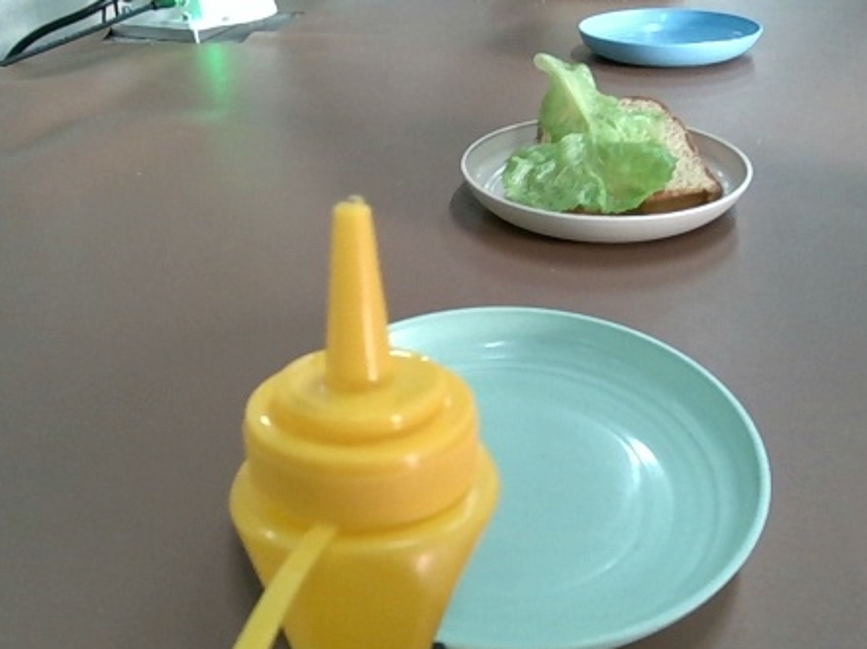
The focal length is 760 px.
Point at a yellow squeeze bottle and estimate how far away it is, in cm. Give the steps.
Pixel: (367, 448)
Endpoints: (231, 508), (462, 570)
Size in the image = √((462 - 231)² + (570 - 508)²) = 239 px
Real size ≈ 3.6 cm
Distance from the camera = focal length · real size / size in the image = 760 · 3.6 / 239 = 11.4 cm
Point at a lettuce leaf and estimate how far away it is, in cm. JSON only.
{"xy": [603, 157], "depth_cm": 49.6}
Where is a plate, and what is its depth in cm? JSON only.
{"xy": [632, 465], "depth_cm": 31.5}
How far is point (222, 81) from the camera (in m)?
0.835
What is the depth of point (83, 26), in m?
1.106
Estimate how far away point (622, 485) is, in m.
0.306
